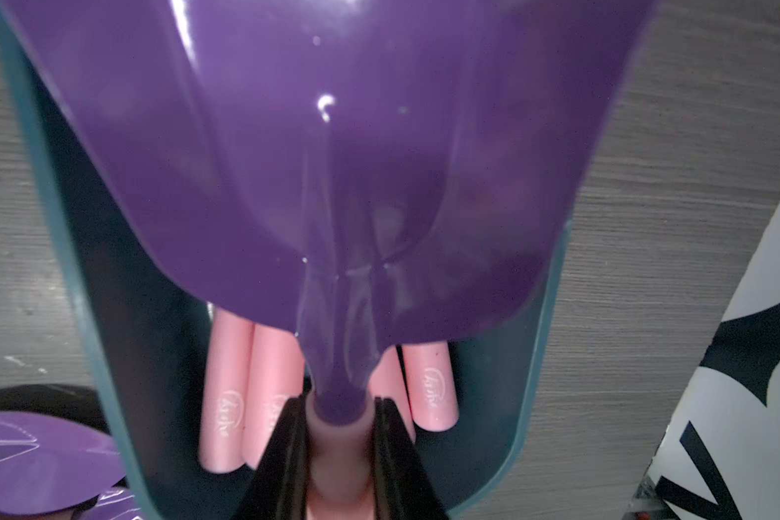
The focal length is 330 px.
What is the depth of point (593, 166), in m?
0.188
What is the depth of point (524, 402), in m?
0.142
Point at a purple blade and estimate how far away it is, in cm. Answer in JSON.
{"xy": [34, 463], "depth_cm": 18.3}
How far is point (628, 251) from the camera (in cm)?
21.1
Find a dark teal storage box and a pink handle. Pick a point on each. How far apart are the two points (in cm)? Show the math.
Dark teal storage box: at (143, 324), depth ≈ 13.0 cm
Pink handle: at (230, 342), depth ≈ 15.0 cm
Gap across the image ≈ 3.0 cm
Depth gap = 15.0 - 13.0 = 2.0 cm
Straight-line distance = √(gap across the image² + depth gap²) = √(3.0² + 2.0²) = 3.6 cm
